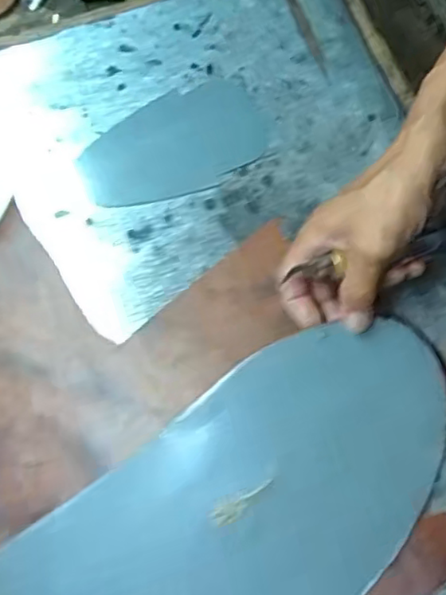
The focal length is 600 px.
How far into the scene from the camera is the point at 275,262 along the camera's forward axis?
0.472m

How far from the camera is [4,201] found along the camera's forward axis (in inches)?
20.78

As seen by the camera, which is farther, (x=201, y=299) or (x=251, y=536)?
(x=201, y=299)

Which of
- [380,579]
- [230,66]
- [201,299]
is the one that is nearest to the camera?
[380,579]

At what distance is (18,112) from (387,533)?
1.480 ft

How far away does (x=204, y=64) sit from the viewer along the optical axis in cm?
54.3

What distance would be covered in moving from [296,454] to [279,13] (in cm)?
39.4

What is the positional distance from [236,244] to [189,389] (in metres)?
0.114

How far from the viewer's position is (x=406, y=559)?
406 millimetres

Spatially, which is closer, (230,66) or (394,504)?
(394,504)

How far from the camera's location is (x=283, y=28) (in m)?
0.539

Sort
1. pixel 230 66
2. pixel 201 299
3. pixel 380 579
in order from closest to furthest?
pixel 380 579, pixel 201 299, pixel 230 66

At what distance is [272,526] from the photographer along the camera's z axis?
1.365 ft

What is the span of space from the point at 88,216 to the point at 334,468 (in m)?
0.273

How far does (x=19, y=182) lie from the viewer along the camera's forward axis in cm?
53.2

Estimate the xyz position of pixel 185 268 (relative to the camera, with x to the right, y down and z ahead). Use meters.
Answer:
(-0.026, -0.027, 0.488)

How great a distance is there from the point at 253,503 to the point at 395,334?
0.140 metres

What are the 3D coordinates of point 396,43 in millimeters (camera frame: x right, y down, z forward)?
(543, -797, 1731)

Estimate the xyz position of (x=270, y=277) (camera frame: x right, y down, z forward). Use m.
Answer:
(0.039, -0.019, 0.469)

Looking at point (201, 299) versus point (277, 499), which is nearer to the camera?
point (277, 499)

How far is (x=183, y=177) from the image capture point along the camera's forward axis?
1.677 ft

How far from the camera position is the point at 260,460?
41.9cm

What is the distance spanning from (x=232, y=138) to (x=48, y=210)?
0.540 ft
